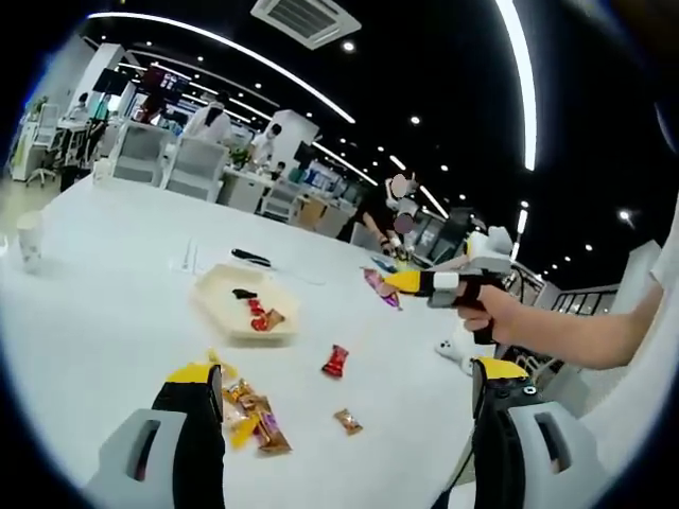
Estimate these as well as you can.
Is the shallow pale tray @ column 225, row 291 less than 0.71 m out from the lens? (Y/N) Y
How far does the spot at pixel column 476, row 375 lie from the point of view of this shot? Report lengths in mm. 88 mm
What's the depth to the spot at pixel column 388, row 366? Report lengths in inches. 17.8 in
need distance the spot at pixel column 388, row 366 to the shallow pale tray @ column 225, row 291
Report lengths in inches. 14.9 in
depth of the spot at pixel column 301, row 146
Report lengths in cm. 350.1 cm
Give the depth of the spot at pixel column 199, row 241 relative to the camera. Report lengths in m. 0.521 m
